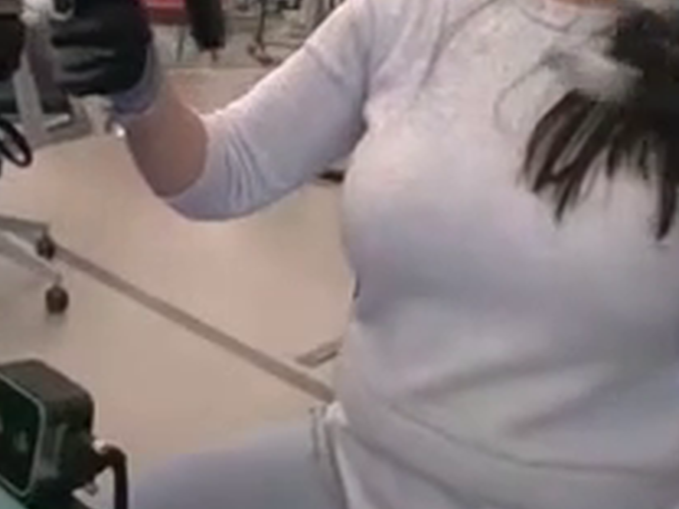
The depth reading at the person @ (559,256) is 64.1cm.
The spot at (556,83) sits 66.5cm from the camera.
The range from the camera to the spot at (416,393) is 68.0cm.
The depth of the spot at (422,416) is 67.7cm.
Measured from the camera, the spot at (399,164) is 68.0cm away.
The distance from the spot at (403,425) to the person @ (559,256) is 14.4cm.
